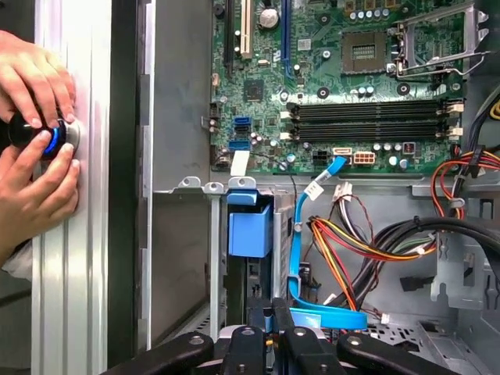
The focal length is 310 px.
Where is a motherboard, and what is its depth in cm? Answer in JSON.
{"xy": [320, 80], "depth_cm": 31.1}
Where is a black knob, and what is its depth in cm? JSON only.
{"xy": [21, 133], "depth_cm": 36.7}
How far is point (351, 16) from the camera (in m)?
0.297
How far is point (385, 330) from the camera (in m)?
0.292
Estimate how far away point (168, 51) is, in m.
0.259
